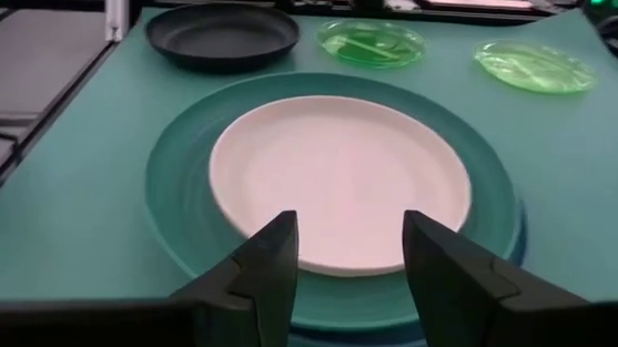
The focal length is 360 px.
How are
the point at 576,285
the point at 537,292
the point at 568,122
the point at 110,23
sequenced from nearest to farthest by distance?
the point at 537,292 < the point at 576,285 < the point at 568,122 < the point at 110,23

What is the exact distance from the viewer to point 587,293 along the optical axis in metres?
0.24

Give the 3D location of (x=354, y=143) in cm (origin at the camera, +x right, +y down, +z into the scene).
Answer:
(3.9, -2.6, 31.1)

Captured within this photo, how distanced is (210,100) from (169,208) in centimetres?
11.0

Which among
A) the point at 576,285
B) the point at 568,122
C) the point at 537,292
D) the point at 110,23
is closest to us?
the point at 537,292

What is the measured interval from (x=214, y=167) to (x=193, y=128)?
2.03 inches

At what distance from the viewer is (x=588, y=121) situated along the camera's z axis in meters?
0.40

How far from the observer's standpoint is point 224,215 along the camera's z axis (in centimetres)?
22.5

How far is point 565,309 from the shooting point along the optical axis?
4.7 cm

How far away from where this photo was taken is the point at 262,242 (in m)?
0.08

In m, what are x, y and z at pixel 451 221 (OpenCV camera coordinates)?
(0.095, 0.032, 0.239)

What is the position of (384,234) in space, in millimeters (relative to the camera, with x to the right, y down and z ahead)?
(51, 42, 245)

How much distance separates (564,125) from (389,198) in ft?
0.87

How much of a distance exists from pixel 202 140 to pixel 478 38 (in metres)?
0.49

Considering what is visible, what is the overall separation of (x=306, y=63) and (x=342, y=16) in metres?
0.18

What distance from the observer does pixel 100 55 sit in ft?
1.56

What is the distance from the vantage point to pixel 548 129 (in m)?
0.39

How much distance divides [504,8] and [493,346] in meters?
0.75

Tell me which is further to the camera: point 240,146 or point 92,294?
point 240,146

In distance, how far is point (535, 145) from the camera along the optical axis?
1.182 feet

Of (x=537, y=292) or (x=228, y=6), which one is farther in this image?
(x=228, y=6)

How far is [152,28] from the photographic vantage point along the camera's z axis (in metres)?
0.47

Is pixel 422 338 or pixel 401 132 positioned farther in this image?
pixel 401 132
